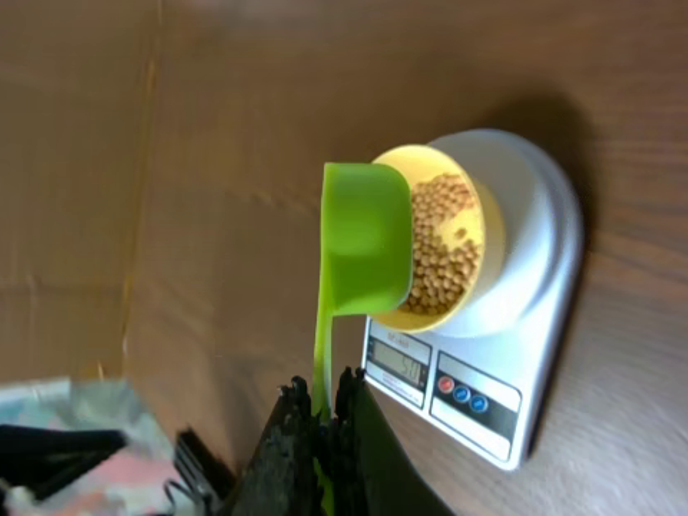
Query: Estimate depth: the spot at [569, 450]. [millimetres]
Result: 305 millimetres from the camera.
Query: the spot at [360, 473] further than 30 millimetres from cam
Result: yes
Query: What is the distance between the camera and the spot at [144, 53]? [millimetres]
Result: It's roughly 882 millimetres from the lens.
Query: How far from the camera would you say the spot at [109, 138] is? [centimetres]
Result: Maybe 87.8 centimetres.
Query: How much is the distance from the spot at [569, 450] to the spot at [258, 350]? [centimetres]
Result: Roughly 37.6 centimetres.
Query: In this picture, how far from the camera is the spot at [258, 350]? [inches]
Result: 23.0 inches or so.
